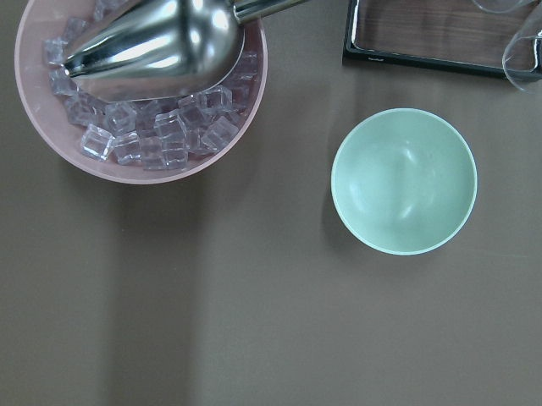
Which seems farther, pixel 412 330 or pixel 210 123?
pixel 412 330

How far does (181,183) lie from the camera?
40.8 cm

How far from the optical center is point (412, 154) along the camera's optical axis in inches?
15.91

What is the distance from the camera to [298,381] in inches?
16.17

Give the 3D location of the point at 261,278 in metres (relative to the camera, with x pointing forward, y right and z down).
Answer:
(0.410, -0.011, 0.081)

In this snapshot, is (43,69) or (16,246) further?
(16,246)

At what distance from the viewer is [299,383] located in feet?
1.347

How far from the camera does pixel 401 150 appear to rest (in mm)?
405

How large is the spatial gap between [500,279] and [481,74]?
0.726ft

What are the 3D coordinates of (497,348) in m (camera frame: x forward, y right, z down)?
(0.419, 0.242, 0.158)

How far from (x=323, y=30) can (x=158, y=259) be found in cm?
29.7

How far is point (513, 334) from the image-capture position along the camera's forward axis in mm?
420

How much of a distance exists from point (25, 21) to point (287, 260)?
311 millimetres

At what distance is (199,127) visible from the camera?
34.8 centimetres

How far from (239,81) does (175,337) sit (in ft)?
0.869

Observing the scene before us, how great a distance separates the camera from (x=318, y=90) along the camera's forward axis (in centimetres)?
41.4

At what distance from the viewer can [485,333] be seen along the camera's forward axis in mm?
419

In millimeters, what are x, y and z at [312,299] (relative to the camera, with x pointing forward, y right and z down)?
(412, 43, 103)

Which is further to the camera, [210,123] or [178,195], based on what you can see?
[178,195]

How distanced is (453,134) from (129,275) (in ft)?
1.138

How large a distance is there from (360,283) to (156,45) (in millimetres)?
298
